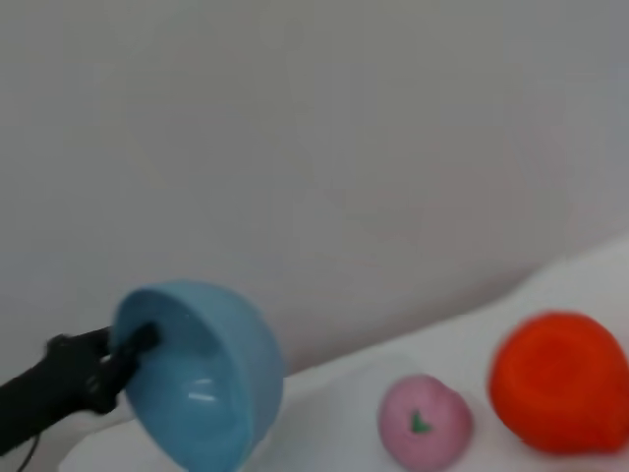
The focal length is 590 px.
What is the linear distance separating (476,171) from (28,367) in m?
0.672

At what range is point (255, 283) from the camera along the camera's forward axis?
611 millimetres

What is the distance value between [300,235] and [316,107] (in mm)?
132

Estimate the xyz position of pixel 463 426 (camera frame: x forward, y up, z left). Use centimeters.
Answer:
(39.7, -12.5, -9.4)

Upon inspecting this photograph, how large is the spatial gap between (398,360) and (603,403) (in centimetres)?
22.9

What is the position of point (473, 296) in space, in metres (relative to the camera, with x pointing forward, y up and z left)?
(0.546, -0.054, -0.139)

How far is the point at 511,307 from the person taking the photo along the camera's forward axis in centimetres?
48.8

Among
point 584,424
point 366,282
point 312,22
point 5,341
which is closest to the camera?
point 584,424

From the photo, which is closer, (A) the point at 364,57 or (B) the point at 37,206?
(A) the point at 364,57

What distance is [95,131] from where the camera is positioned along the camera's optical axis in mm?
547

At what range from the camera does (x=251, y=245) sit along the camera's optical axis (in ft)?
1.907

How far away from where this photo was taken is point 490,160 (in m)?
0.465

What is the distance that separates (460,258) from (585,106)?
0.164m

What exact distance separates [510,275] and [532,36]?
207 mm

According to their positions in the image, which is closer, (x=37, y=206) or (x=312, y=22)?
(x=312, y=22)

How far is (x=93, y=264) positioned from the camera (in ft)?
2.170

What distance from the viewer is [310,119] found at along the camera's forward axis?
1.581 ft

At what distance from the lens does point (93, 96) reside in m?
0.524

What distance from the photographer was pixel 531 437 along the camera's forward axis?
1.120 ft

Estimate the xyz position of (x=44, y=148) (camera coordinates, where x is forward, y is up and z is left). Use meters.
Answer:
(0.576, 0.085, 0.265)

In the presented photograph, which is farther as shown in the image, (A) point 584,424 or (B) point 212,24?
(B) point 212,24

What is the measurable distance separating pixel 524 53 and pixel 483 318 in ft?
0.704

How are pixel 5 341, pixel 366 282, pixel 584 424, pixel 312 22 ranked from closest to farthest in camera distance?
pixel 584 424, pixel 312 22, pixel 366 282, pixel 5 341
